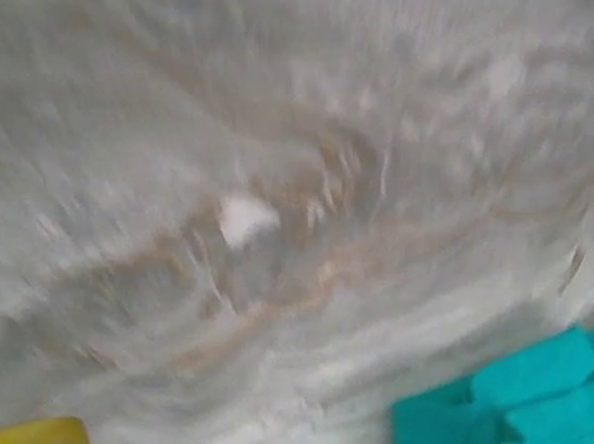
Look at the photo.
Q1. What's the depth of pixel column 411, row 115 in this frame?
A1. About 26.3 centimetres from the camera.

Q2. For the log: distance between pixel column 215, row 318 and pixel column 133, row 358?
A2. About 3.0 centimetres.

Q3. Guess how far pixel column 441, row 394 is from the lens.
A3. 25.1 centimetres.

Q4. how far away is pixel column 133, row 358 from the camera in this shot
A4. It's 22.6 centimetres away.

